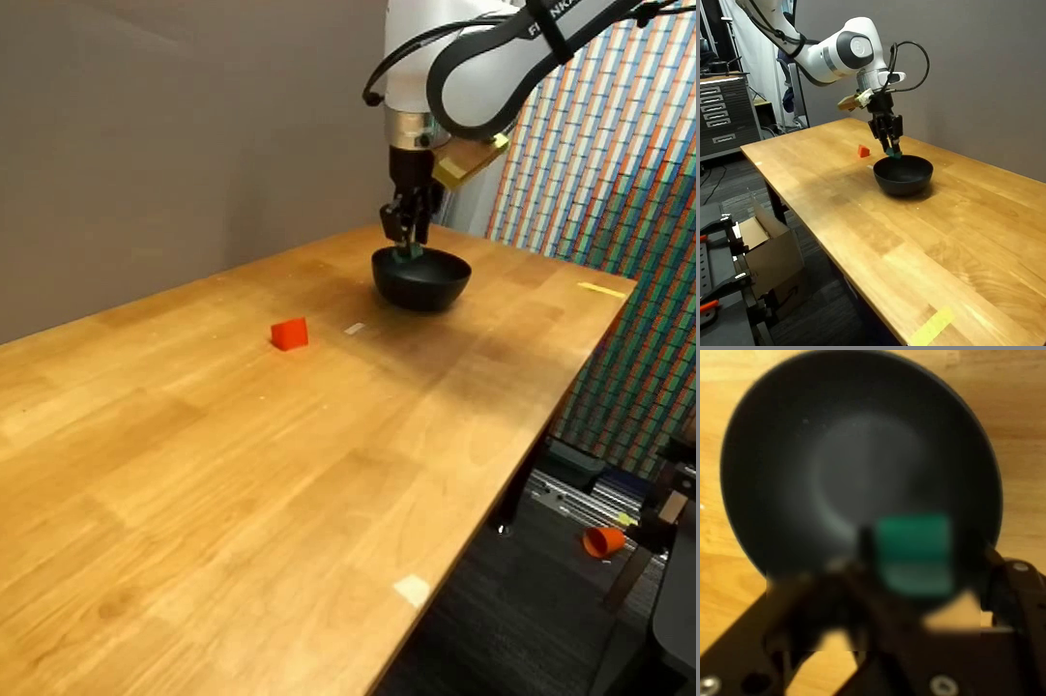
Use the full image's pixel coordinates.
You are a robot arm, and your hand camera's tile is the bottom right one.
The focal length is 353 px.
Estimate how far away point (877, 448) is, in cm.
25.0
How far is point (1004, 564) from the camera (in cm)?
13.1
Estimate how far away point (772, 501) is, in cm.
26.2
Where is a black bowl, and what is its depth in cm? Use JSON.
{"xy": [763, 470], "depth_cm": 25.0}
